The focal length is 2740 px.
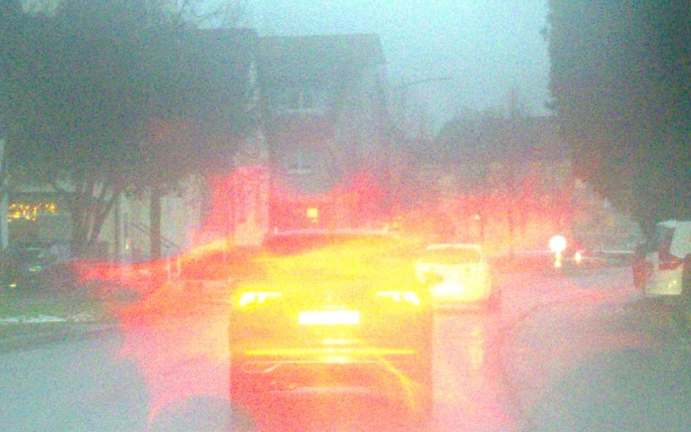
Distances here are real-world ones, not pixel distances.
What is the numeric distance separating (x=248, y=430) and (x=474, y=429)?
189 centimetres

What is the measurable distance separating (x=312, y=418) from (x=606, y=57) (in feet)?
63.6

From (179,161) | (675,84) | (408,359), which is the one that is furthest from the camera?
(179,161)

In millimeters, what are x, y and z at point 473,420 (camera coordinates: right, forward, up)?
(1065, 22762, -1692)

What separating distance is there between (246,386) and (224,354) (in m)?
0.32

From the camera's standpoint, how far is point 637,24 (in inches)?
1620

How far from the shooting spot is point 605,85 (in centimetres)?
4192

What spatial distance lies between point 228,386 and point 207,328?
0.52 meters

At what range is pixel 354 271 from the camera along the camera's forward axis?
23.1 meters

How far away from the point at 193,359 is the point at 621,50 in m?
19.2

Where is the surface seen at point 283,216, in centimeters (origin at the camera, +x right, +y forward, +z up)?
(-53, 2321, 0)

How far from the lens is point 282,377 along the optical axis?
23.1 m

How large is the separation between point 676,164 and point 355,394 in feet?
62.2

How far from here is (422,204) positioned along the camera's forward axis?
23201mm

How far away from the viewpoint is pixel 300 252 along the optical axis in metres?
23.1

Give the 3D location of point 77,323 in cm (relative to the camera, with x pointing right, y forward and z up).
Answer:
(-515, 5248, -206)

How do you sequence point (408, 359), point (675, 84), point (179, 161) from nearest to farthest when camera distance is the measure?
point (408, 359)
point (675, 84)
point (179, 161)

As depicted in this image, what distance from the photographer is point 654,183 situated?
147 ft

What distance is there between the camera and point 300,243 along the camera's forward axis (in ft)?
76.0

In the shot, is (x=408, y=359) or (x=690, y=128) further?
(x=690, y=128)

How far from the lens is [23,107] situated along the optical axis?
185 ft

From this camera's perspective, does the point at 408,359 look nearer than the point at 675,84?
Yes
